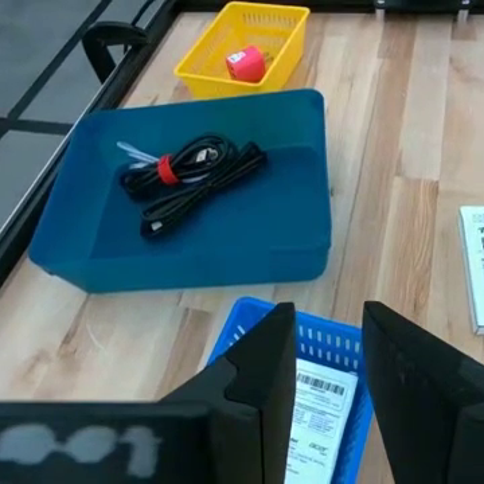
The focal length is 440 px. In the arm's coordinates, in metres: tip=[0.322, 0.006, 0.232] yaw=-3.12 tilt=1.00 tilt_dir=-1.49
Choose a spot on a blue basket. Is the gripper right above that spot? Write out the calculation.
Blue basket: pixel (323, 390)
Where the gripper would land: (341, 469)
Gap right in the image: about -0.009 m
Gap up in the image: about 0.049 m
Image right, in the arm's axes = (cos(yaw), sin(yaw)) = (cos(-3.12), sin(-3.12)) = (-1.000, -0.022)
Image up, in the arm's axes = (-sin(yaw), cos(yaw)) = (0.022, -1.000)
Move = gap right * image right + gap up * image up = -0.009 * (-1.000, -0.022) + 0.049 * (0.022, -1.000) = (0.010, -0.049) m
Goal = tip + move = (0.322, 0.006) + (0.010, -0.049) = (0.332, -0.043) m
Length of the move = sqrt(0.010^2 + (-0.049)^2) = 0.050 m
Lined up (within 0.02 m)? 0.050 >= 0.02, so no
